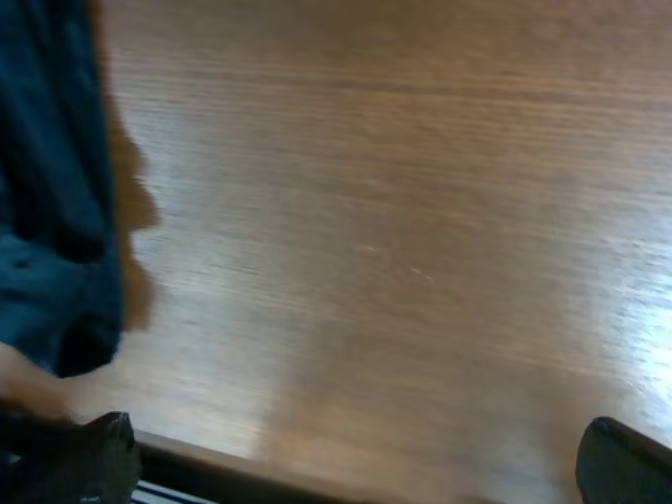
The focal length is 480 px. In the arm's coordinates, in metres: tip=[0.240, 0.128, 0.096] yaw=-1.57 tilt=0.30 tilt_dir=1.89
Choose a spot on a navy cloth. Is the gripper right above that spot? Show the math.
Navy cloth: pixel (3, 242)
Going straight down, the gripper lands at: (439, 221)
Gap right in the picture ≈ -0.220 m
Gap up in the picture ≈ -0.037 m
Picture right, in the arm's axes = (cos(yaw), sin(yaw)) = (cos(-1.57), sin(-1.57)) = (0.001, -1.000)
Picture up, in the arm's axes = (-sin(yaw), cos(yaw)) = (1.000, 0.001)
Move = gap right × picture right + gap up × picture up = -0.220 × (0.001, -1.000) + (-0.037) × (1.000, 0.001) = (-0.037, 0.220) m
New position = tip + move = (0.240, 0.128) + (-0.037, 0.220) = (0.203, 0.348) m
Distance to move = √((-0.037)² + 0.220²) = 0.223 m
Lined up (within 0.02 m)? 0.223 ≥ 0.02, so no
